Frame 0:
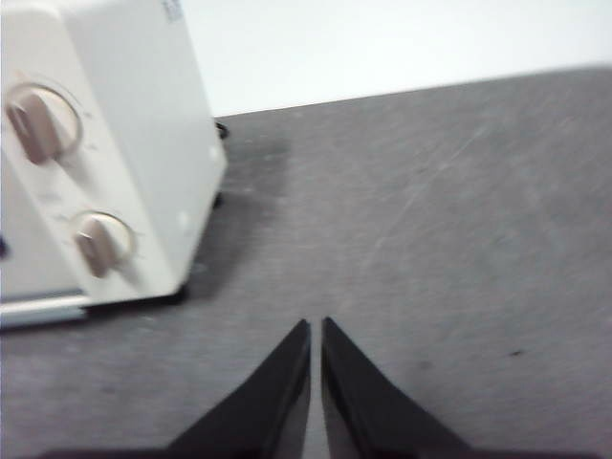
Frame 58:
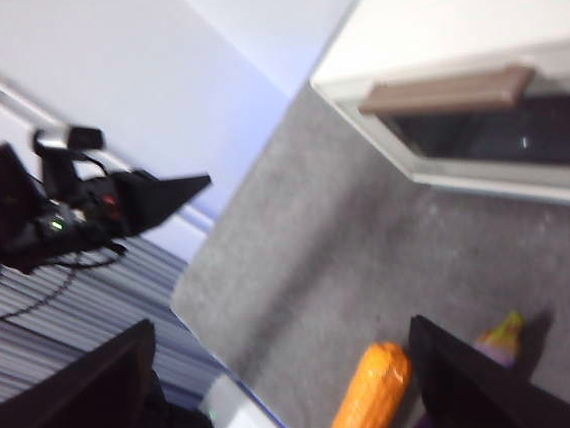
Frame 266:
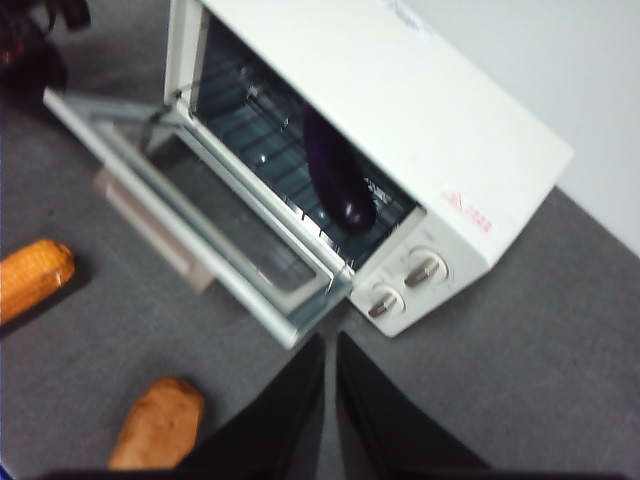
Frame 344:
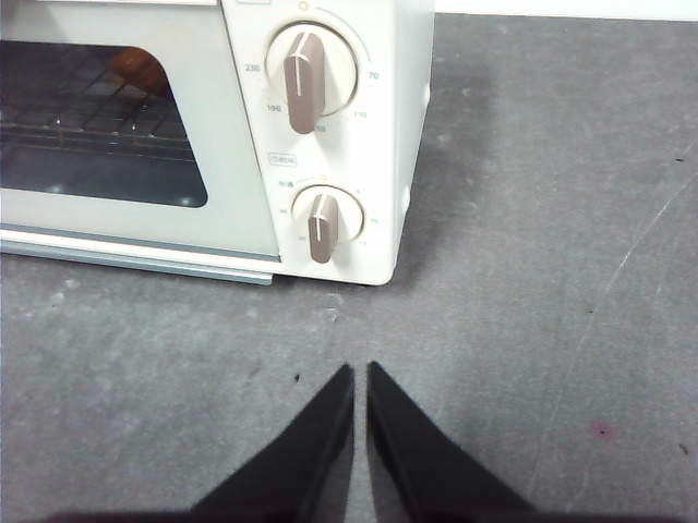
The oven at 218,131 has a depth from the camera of 226 millimeters.
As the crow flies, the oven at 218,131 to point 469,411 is 186 millimeters.
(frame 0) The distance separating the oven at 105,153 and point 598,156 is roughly 428 millimeters.
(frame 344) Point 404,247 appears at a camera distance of 338 millimeters.
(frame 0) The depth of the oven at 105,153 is 237 millimeters.
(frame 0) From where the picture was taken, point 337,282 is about 320 millimeters away.
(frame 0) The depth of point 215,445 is 66 millimeters.
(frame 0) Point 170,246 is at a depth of 285 millimeters.
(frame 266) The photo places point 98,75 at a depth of 553 millimeters.
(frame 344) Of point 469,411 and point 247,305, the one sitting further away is point 247,305.
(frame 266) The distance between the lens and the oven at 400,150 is 368 millimeters.
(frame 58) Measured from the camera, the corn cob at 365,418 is 393 millimeters away.
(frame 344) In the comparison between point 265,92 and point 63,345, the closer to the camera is point 265,92.
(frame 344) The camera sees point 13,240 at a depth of 310 millimeters.
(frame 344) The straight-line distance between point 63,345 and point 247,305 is 108 millimeters.
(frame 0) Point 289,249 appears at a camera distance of 365 millimeters.
